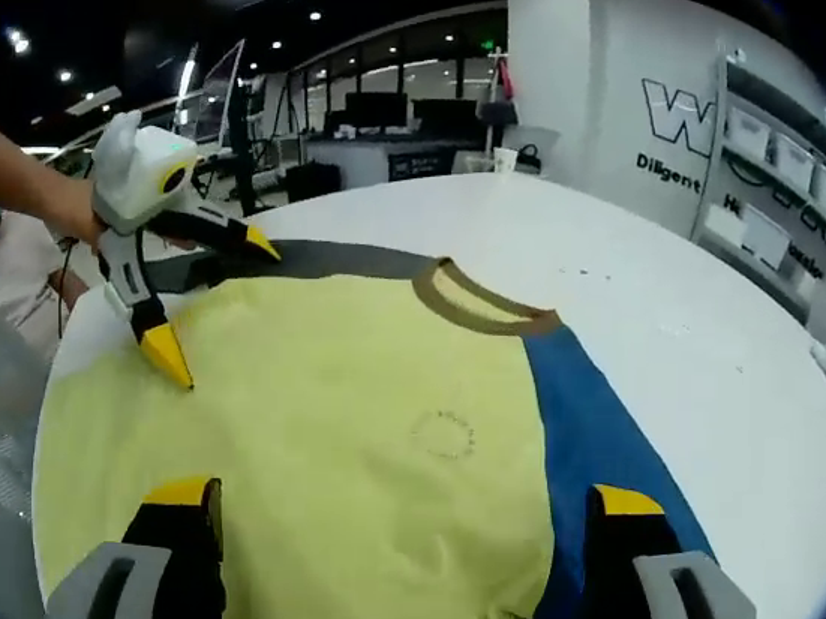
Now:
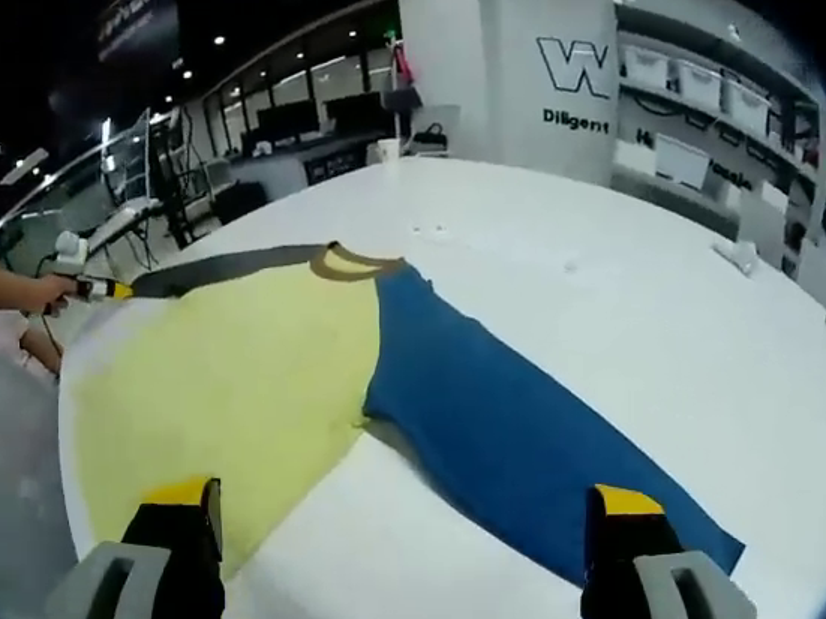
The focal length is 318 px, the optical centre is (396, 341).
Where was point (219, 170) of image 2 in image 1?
[293, 146]
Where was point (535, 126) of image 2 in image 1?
[628, 169]
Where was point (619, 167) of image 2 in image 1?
[710, 232]
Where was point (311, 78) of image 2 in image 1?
[402, 74]
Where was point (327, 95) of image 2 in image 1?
[416, 94]
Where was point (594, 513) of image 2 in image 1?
on the gripper
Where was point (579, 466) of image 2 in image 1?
out of view
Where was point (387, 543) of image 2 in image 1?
out of view
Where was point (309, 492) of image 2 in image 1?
out of view
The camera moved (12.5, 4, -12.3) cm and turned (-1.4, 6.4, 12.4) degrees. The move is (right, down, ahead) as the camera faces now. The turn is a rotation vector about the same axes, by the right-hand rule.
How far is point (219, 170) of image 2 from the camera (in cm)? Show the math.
Same point in image 1: (293, 146)
Lens distortion: too large to triangulate
Estimated depth ≈ 408.7 cm
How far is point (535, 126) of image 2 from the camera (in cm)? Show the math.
Same point in image 1: (628, 169)
Lens distortion: too large to triangulate
Estimated depth ≈ 184.5 cm
